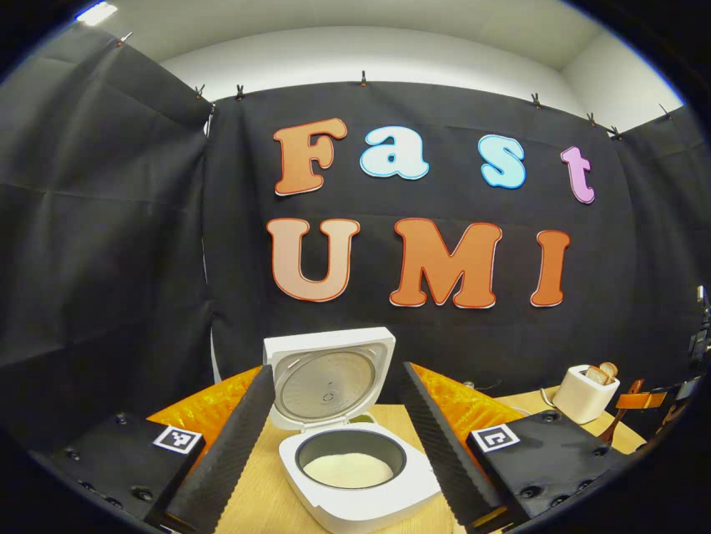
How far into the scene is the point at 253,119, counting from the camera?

86.3 centimetres

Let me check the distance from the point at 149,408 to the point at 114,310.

37.4 centimetres

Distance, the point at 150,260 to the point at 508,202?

117.3 centimetres

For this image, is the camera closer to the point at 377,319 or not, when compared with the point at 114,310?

no

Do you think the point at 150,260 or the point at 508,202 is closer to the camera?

the point at 150,260

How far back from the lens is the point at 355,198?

83.6 centimetres

